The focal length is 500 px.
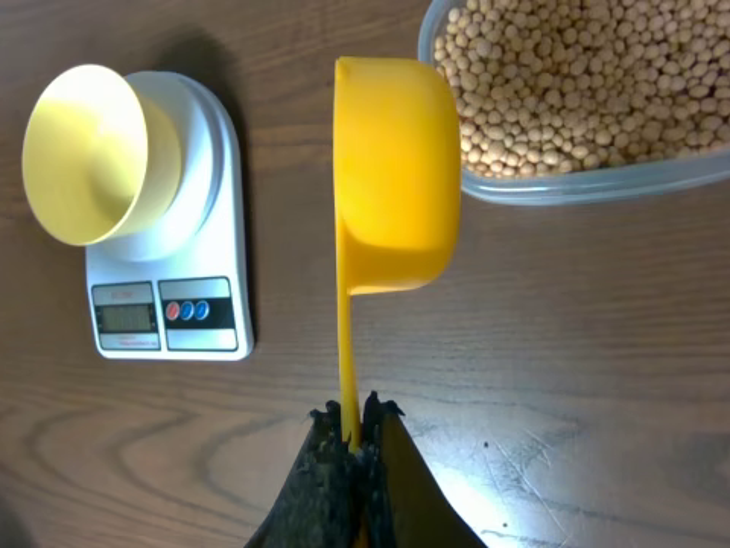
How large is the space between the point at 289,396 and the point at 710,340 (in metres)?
0.258

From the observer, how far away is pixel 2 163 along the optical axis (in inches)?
18.65

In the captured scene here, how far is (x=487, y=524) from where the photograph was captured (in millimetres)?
305

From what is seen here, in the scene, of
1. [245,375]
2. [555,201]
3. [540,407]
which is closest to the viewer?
[555,201]

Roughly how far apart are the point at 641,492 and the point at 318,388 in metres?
0.201

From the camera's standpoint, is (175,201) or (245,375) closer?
(175,201)

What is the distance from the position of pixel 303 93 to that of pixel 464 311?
18.9cm

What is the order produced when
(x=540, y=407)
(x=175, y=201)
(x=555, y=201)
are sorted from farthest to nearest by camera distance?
(x=175, y=201), (x=540, y=407), (x=555, y=201)

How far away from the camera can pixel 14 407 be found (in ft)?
1.538

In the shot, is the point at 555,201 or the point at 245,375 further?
the point at 245,375

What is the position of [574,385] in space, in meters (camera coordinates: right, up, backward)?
(0.120, -0.064, -0.288)

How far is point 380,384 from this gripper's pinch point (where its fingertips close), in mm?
239

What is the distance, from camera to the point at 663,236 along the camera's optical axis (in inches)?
10.69

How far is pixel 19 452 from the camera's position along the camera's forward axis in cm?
46.6

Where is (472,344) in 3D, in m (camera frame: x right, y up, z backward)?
(0.066, -0.044, -0.309)

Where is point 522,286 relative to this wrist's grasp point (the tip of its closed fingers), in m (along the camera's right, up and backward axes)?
(0.098, 0.027, -0.203)

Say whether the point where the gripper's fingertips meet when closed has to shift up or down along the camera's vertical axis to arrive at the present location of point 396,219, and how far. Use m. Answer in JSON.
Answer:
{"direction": "up", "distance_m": 0.046}

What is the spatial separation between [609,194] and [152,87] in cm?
30.9

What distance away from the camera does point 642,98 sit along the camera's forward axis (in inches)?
9.31

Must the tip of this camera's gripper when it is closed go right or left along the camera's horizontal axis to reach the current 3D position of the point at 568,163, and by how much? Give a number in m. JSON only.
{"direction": "right", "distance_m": 0.098}

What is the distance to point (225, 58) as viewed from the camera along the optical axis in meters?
0.374

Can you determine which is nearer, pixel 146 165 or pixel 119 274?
pixel 146 165

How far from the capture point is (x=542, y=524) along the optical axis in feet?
0.966

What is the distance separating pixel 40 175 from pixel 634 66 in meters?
0.380

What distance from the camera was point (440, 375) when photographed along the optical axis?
316 millimetres

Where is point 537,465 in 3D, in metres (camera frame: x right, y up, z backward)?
(0.101, -0.112, -0.295)

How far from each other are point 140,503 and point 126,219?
0.255 m
